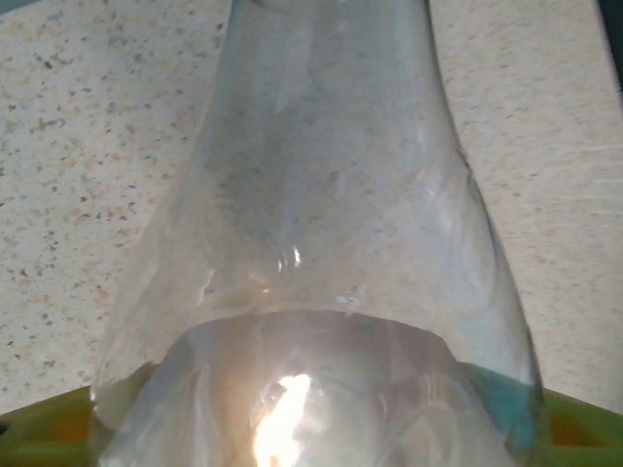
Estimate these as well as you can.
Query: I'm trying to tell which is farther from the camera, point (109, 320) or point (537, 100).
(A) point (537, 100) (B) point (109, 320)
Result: A
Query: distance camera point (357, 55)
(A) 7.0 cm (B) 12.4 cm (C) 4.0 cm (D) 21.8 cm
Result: D
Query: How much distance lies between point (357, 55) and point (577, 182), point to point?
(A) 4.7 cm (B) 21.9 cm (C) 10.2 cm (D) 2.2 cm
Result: B
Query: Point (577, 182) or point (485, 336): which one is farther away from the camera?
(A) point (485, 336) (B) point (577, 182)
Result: B
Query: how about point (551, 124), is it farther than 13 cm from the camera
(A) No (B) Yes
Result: B
